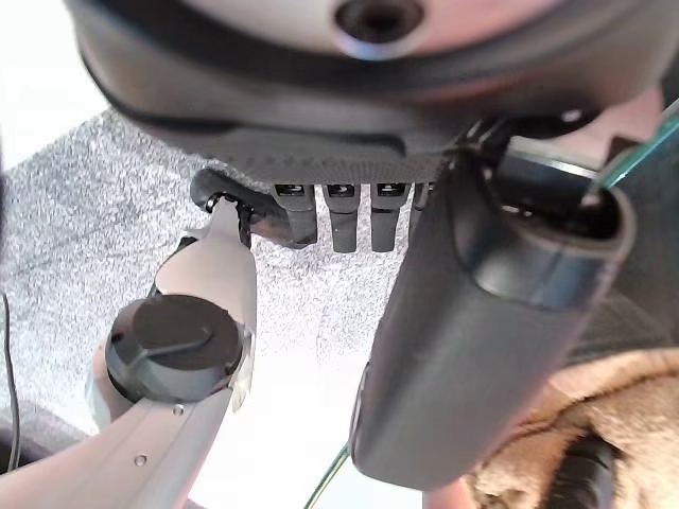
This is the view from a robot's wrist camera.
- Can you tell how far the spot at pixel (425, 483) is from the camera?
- Approx. 0.096 m.
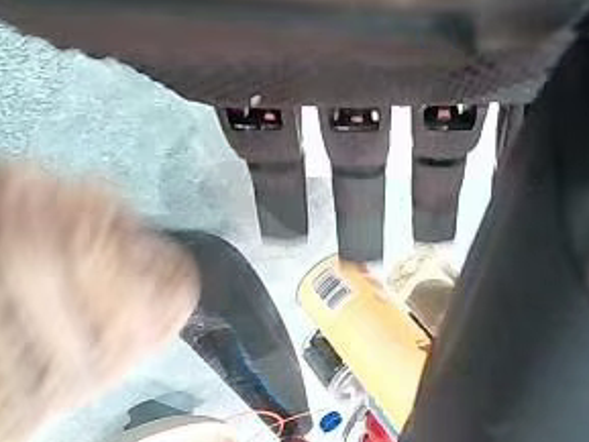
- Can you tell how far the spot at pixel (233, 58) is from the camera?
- Approx. 0.071 m.
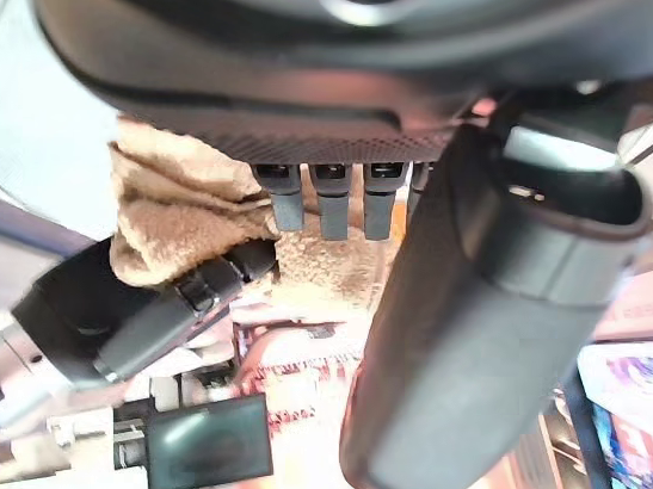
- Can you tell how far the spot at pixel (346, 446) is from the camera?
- Approx. 0.101 m.
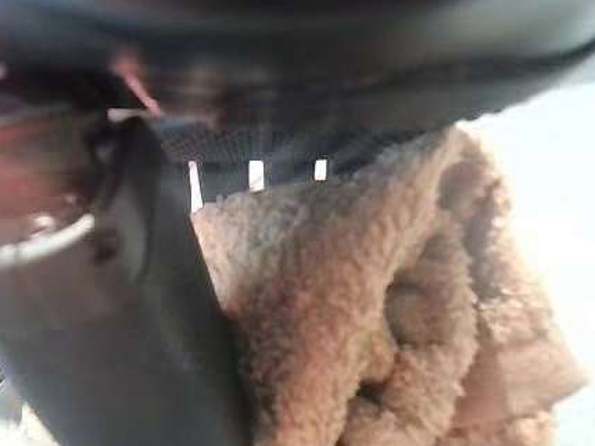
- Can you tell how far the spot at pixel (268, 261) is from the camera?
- Approx. 0.084 m.
